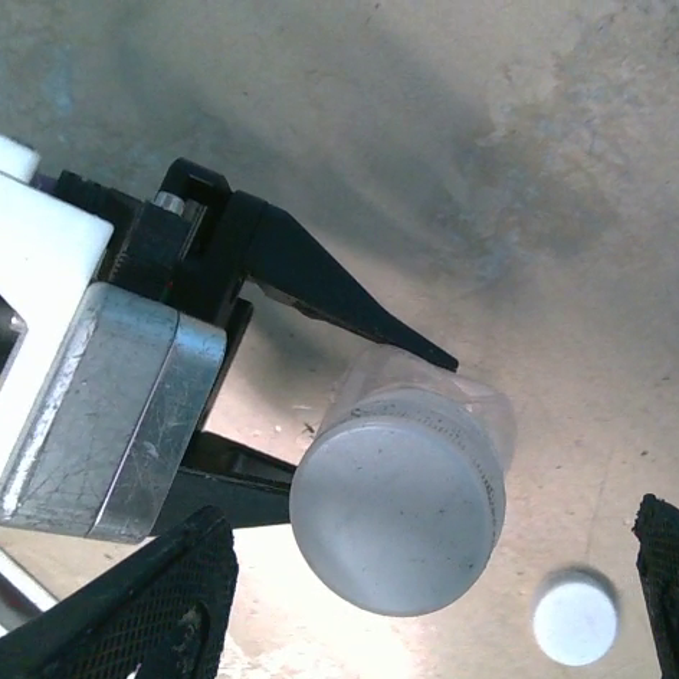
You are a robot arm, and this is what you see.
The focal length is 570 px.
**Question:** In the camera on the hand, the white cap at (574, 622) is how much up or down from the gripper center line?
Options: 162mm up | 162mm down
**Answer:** 162mm down

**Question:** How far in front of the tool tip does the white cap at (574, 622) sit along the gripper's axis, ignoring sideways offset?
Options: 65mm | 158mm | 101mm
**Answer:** 101mm

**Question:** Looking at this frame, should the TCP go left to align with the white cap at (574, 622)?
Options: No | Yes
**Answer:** No

